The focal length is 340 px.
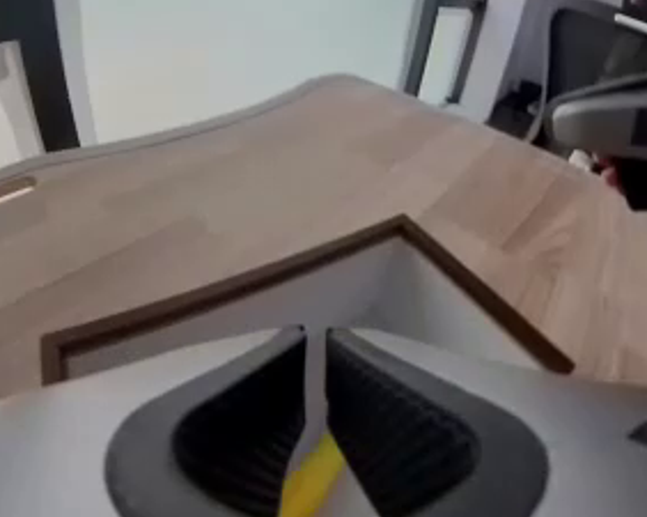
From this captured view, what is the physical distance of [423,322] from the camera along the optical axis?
0.226 metres

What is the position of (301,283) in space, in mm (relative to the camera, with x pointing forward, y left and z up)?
(188, 12, -14)

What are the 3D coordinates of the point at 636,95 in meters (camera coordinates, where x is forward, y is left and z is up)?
(0.117, -0.149, 0.065)

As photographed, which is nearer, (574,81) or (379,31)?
(574,81)

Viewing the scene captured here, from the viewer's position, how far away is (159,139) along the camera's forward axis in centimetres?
41.7

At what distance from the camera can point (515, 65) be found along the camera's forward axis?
2.218m

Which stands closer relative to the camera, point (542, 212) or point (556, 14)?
point (542, 212)

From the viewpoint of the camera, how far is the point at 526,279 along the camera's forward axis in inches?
12.58

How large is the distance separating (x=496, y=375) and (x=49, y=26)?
0.757 meters

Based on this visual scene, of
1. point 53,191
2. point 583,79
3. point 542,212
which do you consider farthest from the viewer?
point 583,79

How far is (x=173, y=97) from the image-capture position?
81.9cm

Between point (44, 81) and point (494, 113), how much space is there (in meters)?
2.840

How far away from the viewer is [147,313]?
15.4cm

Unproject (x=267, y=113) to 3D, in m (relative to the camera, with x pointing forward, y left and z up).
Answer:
(0.502, 0.089, 0.222)

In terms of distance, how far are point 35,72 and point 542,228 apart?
0.845 meters

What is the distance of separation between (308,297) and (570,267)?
0.298 metres

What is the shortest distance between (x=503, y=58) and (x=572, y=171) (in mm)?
2154

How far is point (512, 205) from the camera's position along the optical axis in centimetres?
40.0

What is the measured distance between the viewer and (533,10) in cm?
195.5

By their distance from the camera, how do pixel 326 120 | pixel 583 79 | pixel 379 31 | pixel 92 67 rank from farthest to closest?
pixel 379 31, pixel 583 79, pixel 92 67, pixel 326 120

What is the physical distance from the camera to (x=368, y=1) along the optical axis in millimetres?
1145

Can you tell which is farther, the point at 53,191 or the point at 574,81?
the point at 574,81

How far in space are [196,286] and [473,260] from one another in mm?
254
